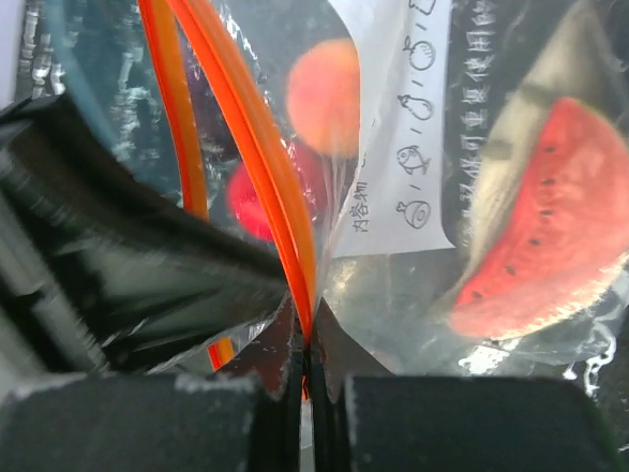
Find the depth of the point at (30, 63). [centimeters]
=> Looks like 54.4 cm.
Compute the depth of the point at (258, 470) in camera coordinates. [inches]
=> The depth is 1.7 in.
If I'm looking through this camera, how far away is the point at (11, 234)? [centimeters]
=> That's 12.3 cm.
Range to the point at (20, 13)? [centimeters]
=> About 54.3 cm.
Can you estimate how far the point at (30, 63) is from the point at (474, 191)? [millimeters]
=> Around 576 mm, point to point.
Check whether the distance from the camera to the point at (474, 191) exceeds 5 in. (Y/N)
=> Y
